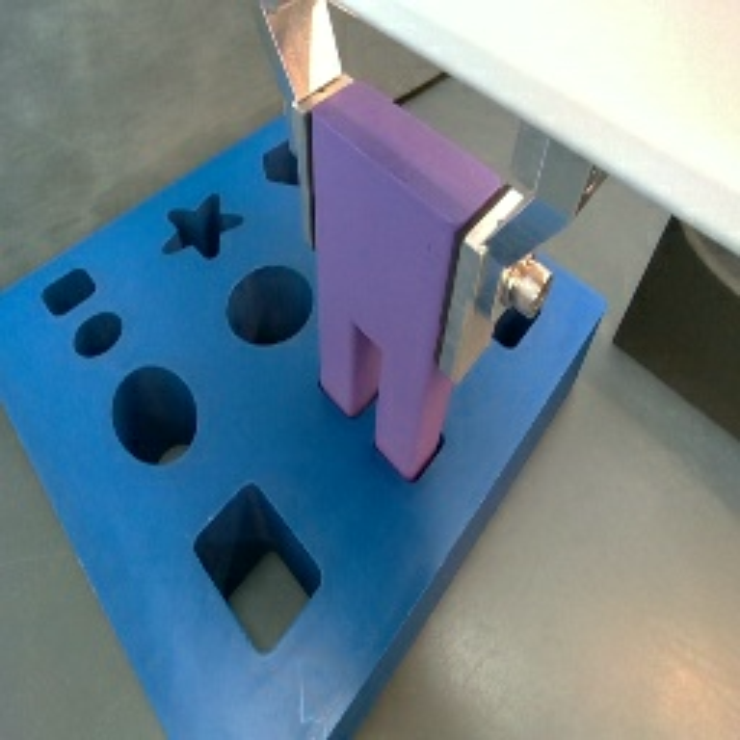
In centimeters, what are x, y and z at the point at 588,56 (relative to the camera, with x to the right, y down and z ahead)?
(3.4, -3.6, 6.7)

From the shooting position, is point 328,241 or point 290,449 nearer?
point 328,241

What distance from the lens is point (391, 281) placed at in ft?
0.44

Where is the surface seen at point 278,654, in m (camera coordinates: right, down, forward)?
(-0.026, 0.068, 0.145)

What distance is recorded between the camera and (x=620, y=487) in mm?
229

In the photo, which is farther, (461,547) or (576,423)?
(576,423)

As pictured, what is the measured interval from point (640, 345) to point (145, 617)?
0.892 ft

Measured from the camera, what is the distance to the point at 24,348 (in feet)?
0.68

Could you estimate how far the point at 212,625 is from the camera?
0.15 m

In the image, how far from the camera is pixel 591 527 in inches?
8.60

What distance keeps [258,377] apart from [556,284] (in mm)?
152

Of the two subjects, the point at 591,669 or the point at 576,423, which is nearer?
the point at 591,669

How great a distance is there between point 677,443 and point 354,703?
0.675 feet

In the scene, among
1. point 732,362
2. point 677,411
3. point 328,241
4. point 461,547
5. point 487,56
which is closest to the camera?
point 487,56

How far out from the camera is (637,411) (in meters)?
0.25

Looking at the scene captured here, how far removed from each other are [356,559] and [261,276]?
0.417 ft

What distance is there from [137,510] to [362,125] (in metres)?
0.13

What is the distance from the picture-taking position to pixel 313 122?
131mm

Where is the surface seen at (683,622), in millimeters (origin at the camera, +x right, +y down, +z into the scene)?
(141, 82, 197)

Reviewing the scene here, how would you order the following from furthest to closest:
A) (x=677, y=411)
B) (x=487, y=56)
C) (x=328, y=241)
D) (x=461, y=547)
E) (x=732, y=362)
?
1. (x=677, y=411)
2. (x=732, y=362)
3. (x=461, y=547)
4. (x=328, y=241)
5. (x=487, y=56)

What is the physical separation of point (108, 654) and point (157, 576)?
63mm

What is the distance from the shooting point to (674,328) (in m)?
0.24

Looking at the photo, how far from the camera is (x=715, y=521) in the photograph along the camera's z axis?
8.66 inches
